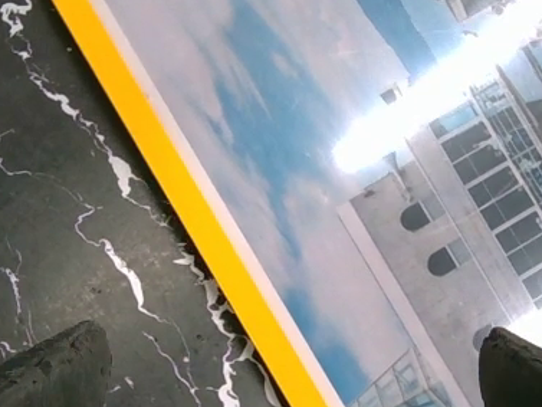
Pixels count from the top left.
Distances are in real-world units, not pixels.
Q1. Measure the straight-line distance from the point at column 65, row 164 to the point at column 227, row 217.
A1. about 10.8 centimetres

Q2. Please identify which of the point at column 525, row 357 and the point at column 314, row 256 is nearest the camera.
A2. the point at column 525, row 357

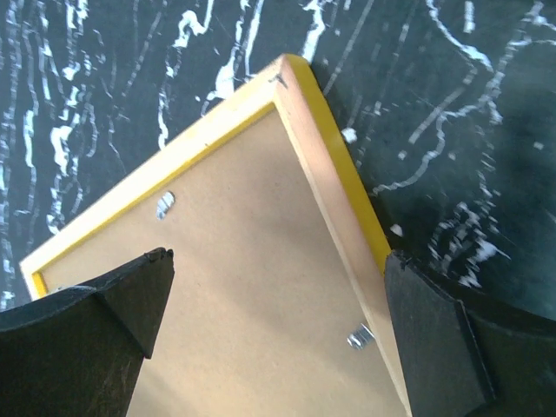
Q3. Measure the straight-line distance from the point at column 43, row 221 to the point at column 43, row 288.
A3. about 6.4 centimetres

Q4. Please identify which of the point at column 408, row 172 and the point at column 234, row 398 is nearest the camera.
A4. the point at column 408, row 172

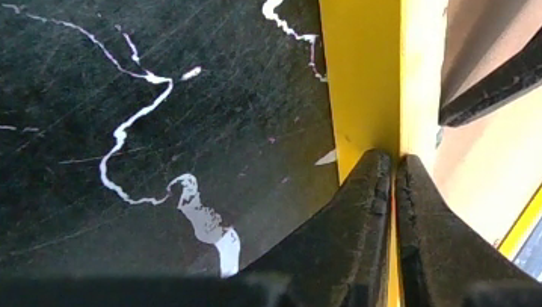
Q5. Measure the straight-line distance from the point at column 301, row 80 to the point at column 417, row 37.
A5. about 2.8 centimetres

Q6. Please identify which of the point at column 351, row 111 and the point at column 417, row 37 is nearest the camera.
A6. the point at column 417, row 37

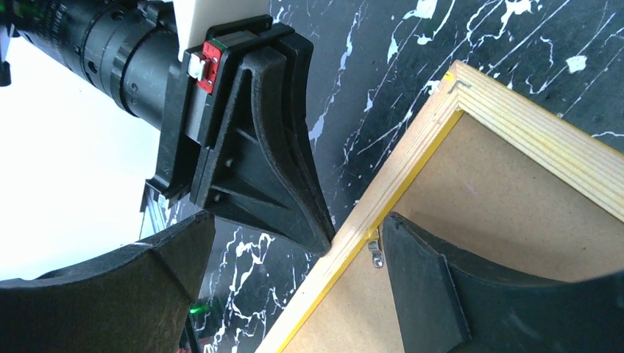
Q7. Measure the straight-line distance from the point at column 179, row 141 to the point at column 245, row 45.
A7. about 5.5 centimetres

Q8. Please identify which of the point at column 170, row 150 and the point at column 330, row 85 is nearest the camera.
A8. the point at column 170, row 150

